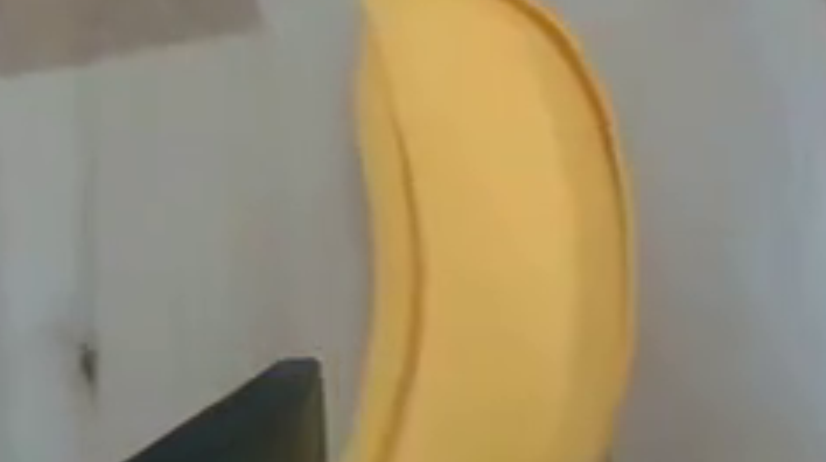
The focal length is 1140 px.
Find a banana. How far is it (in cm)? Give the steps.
Position in the image: (498, 355)
Edges: (371, 307), (632, 331)
Apparent span = √((632 − 371)² + (331 − 307)²) = 262 px
Actual span ≈ 3.4 cm
Distance = focal length × actual span / apparent span = 1140 × 3.4 / 262 = 14.8 cm
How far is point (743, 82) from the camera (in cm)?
17.2
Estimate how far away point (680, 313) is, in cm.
16.6
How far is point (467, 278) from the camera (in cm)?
14.1
